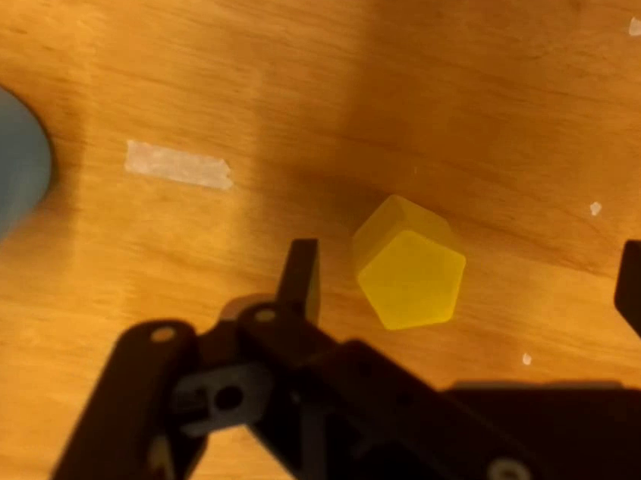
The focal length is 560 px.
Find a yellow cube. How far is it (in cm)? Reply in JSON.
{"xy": [410, 260], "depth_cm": 20.6}
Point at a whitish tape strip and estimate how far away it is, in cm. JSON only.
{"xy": [157, 161], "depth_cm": 22.3}
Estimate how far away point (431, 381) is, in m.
0.26
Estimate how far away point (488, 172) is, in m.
0.23
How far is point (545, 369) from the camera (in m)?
0.26
